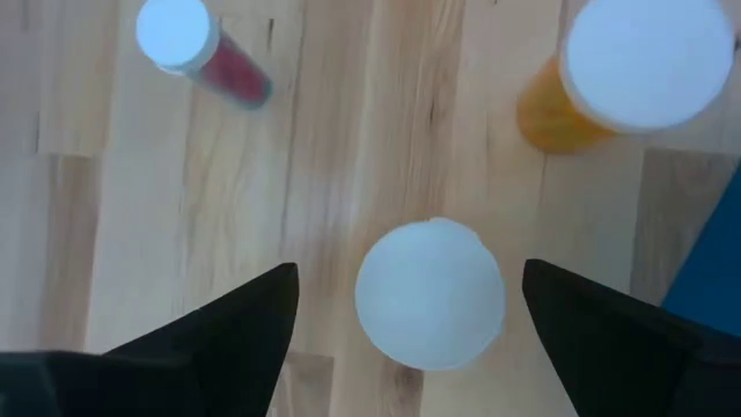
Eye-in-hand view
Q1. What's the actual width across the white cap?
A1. 4.4 cm

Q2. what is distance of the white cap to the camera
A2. 11.1 cm

